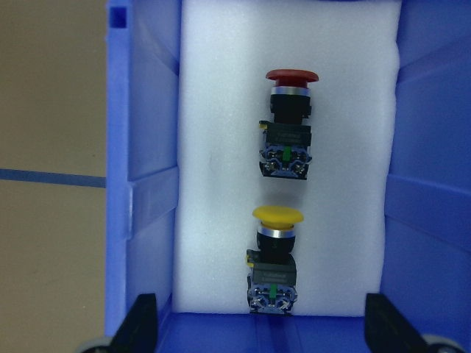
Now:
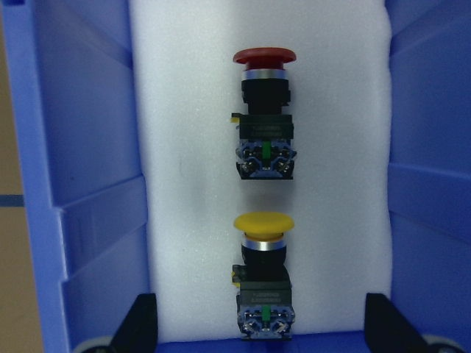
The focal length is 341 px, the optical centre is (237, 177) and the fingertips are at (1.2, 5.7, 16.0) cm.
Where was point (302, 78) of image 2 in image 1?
[320, 96]
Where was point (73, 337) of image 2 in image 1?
[128, 289]
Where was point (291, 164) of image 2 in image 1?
[305, 167]
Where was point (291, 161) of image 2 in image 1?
[306, 165]
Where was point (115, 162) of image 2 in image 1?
[162, 153]
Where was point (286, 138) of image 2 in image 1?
[304, 145]
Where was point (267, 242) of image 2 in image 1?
[279, 231]
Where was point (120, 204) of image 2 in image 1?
[162, 187]
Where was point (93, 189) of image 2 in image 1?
[149, 172]
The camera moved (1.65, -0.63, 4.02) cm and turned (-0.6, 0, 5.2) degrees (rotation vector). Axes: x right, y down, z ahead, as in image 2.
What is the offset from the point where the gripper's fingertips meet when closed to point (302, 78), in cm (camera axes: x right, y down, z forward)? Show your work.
Same point in image 1: (320, 96)
Lens distortion: small, but the parallax is too slight for a reliable depth
Depth ≈ 23.0 cm
Right of the camera = (x − centre x) × depth / focal length = (302 − 237) × 23.0 / 341 = 4.4 cm
Down from the camera = (y − centre y) × depth / focal length = (78 − 177) × 23.0 / 341 = -6.7 cm
From the fingertips = (right, down, depth) − fingertips = (4.4, -6.7, 23.0) − (1.2, 5.7, 16.0) = (3.2, -12.4, 7.0) cm
Between the fingers? no
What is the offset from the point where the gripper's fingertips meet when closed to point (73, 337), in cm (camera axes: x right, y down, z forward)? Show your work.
Same point in image 1: (128, 289)
Lens distortion: small
Corrected for the turn = (128, 289) rotated by (0.6, 0, -5.2) degrees = (139, 294)
Disparity in x = 139 − 73 = 66 px
Pixels from centre = 139 − 237 = -98 px
Depth = (focal length × move right − pixels from centre × move ahead) / disparity = (341 × 1.65 − (-98) × 4.02) / 66 = (562.65 − (-393.96)) / 66 = 956.61 / 66 = 14.5 cm
Right of the camera = (x − centre x) × depth / focal length = (73 − 237) × 14.5 / 341 = -7.0 cm
Down from the camera = (y − centre y) × depth / focal length = (337 − 177) × 14.5 / 341 = 6.8 cm
From the fingertips = (right, down, depth) − fingertips = (-7.0, 6.8, 14.5) − (1.2, 5.7, 16.0) = (-8.2, 1.1, -1.5) cm
Between the fingers? no
